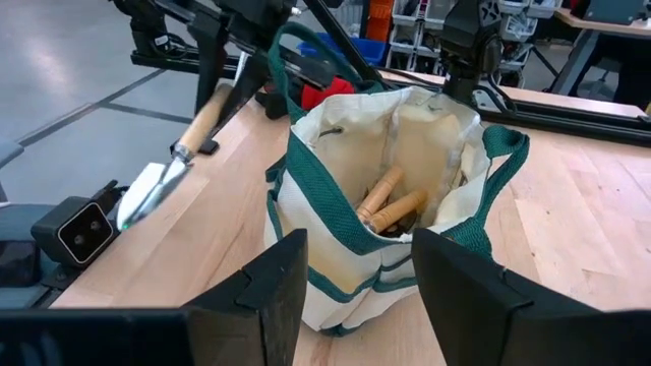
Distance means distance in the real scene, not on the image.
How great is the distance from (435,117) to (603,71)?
280.3 cm

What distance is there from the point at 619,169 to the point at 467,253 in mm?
571

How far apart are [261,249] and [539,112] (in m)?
0.557

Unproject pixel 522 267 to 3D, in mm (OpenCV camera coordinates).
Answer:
(199, 85, 332)

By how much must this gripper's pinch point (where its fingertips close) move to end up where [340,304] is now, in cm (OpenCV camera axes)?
(-0.2, 5.6, 9.5)

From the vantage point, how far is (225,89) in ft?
1.030

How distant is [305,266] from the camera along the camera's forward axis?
9.6 centimetres

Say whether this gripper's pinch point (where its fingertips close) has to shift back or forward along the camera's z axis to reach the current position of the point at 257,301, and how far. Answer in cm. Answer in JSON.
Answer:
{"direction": "back", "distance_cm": 4.9}

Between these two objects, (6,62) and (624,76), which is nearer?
(624,76)

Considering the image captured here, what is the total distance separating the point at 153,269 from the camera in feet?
0.992

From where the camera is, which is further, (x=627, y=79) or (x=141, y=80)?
(x=141, y=80)

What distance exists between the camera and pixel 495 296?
0.204ft

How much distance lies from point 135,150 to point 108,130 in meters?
0.316

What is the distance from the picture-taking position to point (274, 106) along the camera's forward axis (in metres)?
0.516

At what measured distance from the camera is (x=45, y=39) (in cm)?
298.3

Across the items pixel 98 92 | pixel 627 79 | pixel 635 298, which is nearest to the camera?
pixel 635 298

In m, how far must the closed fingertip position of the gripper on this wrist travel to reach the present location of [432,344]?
0.207

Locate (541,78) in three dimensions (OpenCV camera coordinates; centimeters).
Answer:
(180.8, -88.5, 273.7)

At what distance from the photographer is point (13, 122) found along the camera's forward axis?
1923 mm

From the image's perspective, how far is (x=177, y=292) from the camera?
28.7 cm

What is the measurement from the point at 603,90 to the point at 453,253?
2809 millimetres

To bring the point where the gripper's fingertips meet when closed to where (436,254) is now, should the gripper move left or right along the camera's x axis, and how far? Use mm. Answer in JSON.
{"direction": "right", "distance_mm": 18}

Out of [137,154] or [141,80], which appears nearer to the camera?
[137,154]

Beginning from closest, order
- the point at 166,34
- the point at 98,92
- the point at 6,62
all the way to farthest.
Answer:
the point at 166,34 < the point at 98,92 < the point at 6,62

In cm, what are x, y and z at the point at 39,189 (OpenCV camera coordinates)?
(-133.2, 2.6, 151.0)

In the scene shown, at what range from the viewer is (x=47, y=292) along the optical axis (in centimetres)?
27.9

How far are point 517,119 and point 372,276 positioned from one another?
51.1 centimetres
